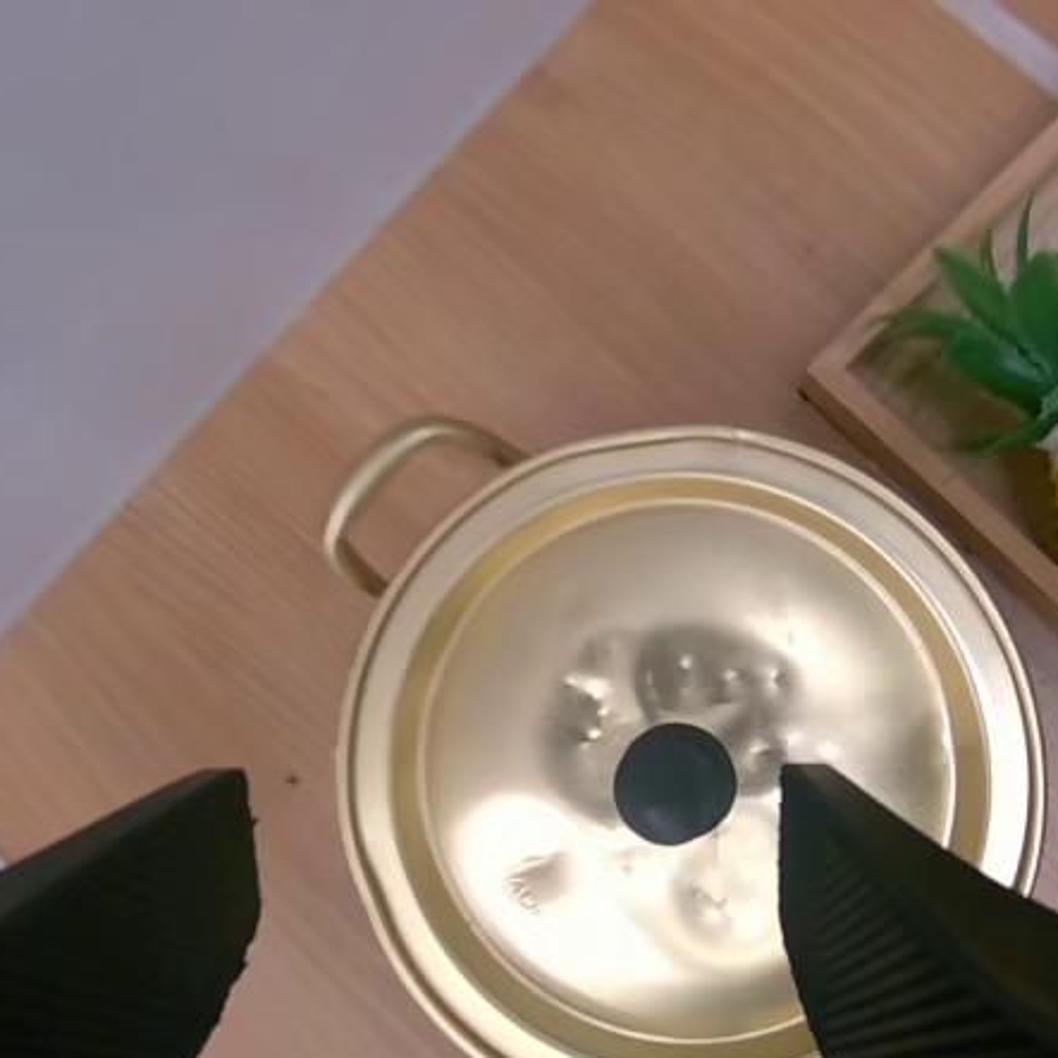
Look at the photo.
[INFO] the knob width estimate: 1.0 inches.
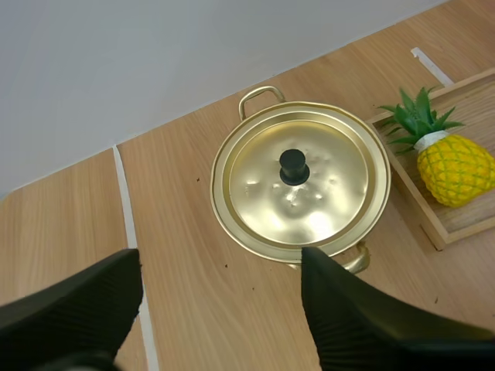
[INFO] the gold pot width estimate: 6.6 inches.
